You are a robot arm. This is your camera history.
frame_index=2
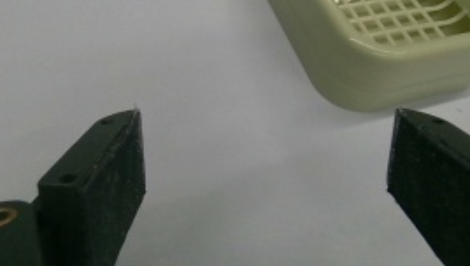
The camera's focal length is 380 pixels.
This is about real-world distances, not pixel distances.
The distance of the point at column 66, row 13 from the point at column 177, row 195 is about 4.2 inches.
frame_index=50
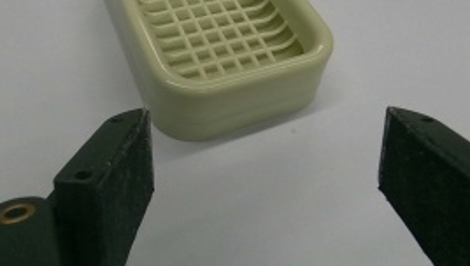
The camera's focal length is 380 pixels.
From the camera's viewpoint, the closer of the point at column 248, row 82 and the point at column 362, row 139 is the point at column 248, row 82.
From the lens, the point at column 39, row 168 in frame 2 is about 5.3 inches away.
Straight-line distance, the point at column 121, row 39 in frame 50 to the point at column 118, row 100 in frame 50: 1.5 inches.
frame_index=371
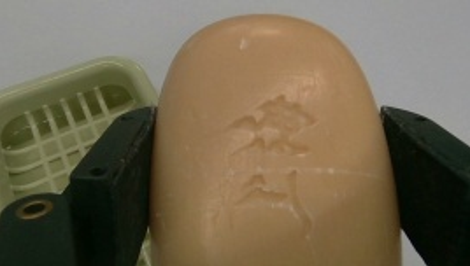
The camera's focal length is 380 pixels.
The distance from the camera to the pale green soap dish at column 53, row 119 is 7.5 inches.
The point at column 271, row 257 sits 2.8 inches from the camera.
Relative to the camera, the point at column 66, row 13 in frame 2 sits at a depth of 7.0 inches.
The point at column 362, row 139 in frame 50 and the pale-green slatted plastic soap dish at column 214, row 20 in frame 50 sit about 3.6 inches from each other.
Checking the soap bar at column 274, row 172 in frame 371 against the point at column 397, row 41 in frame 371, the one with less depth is the soap bar at column 274, row 172 in frame 371.
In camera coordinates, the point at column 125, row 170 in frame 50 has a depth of 3.2 inches.
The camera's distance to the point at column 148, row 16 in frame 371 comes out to 10.0 inches.
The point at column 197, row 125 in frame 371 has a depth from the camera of 3.2 inches.
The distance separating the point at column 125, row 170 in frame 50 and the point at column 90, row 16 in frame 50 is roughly 5.9 inches.
